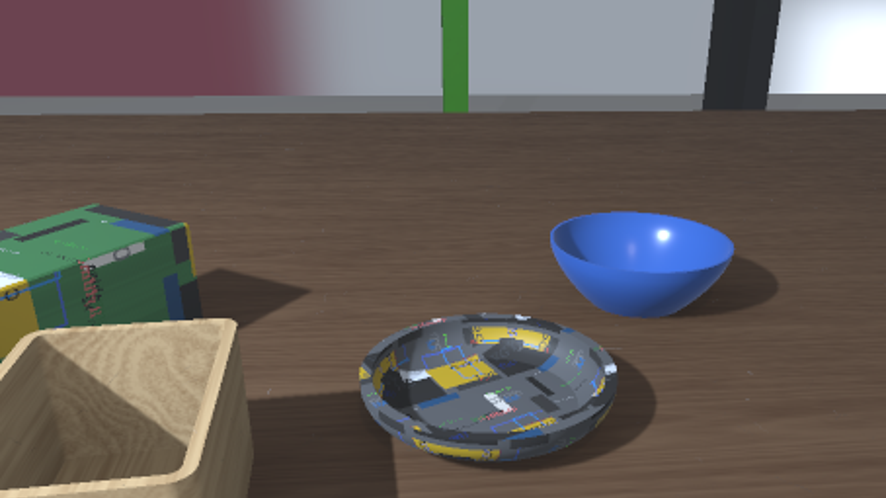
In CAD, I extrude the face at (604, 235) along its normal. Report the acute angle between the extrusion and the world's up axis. 61°
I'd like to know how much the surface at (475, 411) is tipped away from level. 0°
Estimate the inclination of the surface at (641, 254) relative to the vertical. 39°
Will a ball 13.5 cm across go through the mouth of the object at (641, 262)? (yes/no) no
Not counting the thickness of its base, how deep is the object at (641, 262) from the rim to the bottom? 2.9 cm
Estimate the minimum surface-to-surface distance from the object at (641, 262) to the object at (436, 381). 4.0 cm
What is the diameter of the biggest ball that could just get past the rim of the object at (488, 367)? 8.6 cm
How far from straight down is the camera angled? 70°
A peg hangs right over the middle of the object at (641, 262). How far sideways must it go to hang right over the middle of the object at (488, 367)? 12.9 cm
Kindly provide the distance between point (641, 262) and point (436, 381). 15.8 cm
